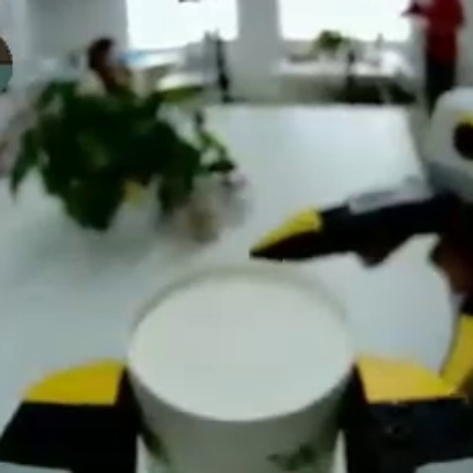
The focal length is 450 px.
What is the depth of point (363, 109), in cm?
187.1
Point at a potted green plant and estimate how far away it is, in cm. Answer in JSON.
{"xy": [101, 149], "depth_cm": 67.9}
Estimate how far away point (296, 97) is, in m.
3.393
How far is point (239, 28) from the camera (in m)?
5.647
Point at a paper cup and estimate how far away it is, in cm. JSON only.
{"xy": [239, 361], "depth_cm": 9.0}
